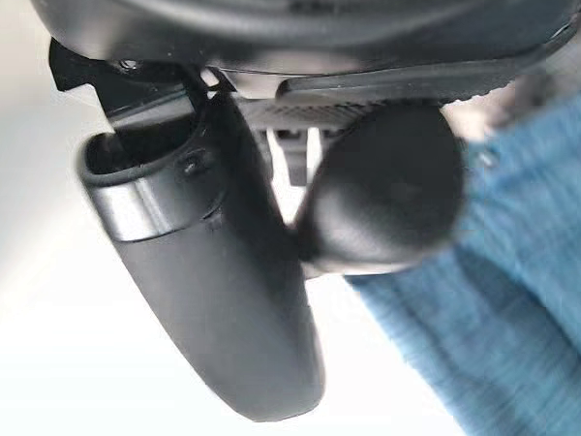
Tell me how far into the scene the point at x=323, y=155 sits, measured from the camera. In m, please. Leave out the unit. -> 0.089
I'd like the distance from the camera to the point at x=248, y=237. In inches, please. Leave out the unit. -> 3.2
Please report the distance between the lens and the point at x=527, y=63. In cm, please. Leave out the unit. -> 6.1
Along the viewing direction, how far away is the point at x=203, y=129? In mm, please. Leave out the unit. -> 70
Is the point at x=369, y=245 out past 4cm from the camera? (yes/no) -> yes
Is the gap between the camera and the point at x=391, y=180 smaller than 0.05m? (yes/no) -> no
